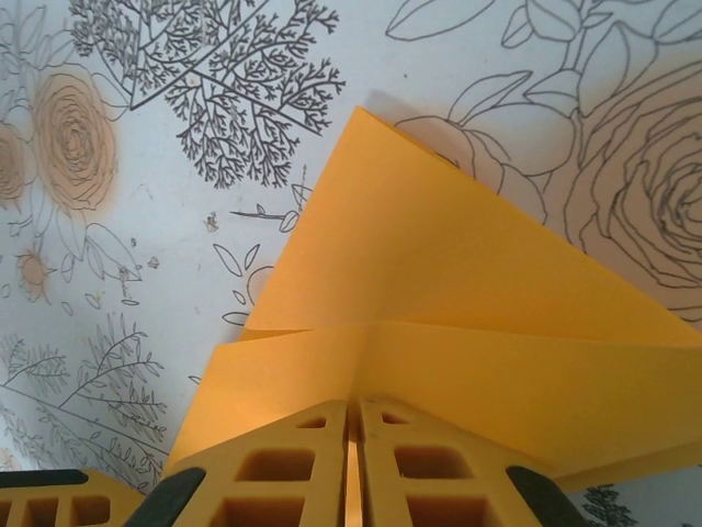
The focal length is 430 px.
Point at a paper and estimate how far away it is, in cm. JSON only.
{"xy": [518, 348], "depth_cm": 7.0}
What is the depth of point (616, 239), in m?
0.07
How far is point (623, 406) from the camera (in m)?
0.07
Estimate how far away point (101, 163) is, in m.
0.12
